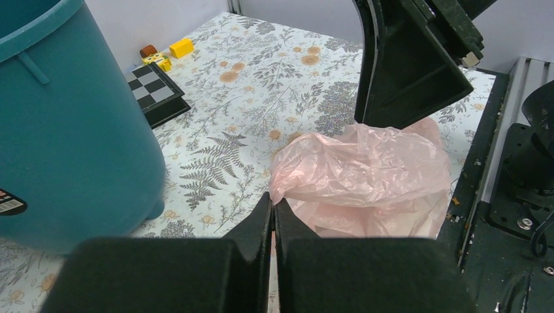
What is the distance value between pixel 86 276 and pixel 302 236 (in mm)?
64

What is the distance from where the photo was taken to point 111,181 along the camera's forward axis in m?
0.302

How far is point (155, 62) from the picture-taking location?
60.5 centimetres

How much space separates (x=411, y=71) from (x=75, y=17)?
0.265m

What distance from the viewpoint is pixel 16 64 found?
18.9 cm

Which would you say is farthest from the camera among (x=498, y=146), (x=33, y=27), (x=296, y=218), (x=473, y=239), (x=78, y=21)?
(x=498, y=146)

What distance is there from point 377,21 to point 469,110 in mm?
401

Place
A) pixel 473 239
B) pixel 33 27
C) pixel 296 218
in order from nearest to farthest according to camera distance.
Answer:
pixel 296 218, pixel 33 27, pixel 473 239

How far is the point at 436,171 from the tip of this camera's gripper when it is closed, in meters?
0.117

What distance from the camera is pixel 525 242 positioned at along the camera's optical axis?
330 mm

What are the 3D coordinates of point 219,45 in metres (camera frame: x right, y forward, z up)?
(-0.148, 0.698, 0.286)

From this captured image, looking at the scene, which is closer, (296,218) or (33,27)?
(296,218)

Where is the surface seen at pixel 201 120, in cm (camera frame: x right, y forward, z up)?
(-14.4, 52.6, 7.2)

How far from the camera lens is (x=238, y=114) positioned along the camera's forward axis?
52.7 cm

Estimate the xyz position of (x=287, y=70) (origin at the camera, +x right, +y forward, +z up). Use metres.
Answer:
(0.019, 0.601, 0.191)

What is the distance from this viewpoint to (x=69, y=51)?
22.2cm

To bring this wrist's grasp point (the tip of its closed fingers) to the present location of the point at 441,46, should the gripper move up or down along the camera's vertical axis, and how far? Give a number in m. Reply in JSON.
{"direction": "up", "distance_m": 0.091}

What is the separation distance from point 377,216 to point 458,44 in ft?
0.409

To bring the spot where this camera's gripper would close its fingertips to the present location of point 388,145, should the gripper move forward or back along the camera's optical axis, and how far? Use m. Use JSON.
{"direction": "forward", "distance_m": 0.035}

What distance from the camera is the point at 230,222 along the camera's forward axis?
38.8 cm

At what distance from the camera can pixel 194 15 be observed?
2.477 feet

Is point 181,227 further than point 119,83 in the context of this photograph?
Yes

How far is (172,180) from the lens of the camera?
1.453 ft

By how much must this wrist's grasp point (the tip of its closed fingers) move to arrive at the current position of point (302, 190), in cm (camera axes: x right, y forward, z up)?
(1.5, 0.4, 0.2)

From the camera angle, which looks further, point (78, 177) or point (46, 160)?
point (78, 177)

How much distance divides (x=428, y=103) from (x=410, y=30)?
5.1 centimetres

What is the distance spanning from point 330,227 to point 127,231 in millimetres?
297
